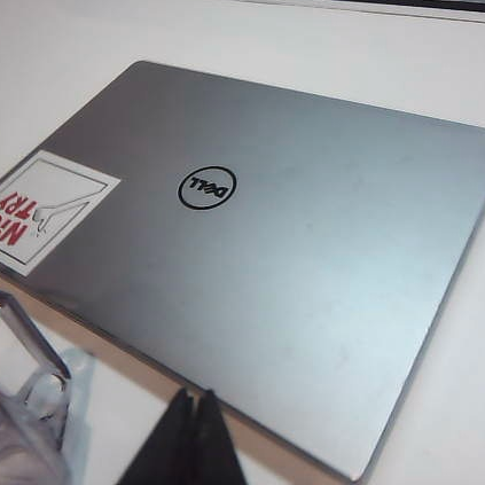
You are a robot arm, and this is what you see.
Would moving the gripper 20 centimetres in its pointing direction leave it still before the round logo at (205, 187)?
Yes
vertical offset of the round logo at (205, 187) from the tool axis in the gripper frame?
Down by 8.8 centimetres
